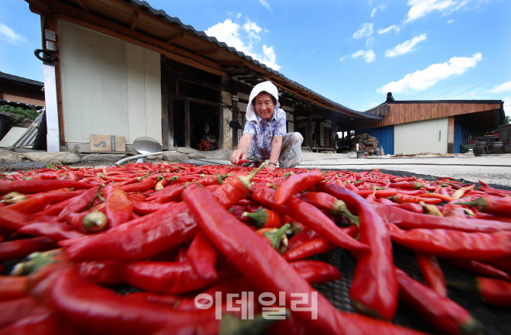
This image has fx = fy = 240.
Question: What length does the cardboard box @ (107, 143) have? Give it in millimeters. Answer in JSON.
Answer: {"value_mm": 340}

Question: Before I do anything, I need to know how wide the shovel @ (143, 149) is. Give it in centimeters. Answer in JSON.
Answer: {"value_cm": 20.5}

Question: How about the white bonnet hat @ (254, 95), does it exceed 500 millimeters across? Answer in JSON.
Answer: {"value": false}

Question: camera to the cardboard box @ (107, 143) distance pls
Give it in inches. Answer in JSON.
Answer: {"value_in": 91.7}

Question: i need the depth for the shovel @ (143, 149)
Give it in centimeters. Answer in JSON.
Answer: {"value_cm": 236.9}

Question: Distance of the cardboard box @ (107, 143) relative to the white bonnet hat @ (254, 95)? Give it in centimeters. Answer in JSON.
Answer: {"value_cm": 161.8}

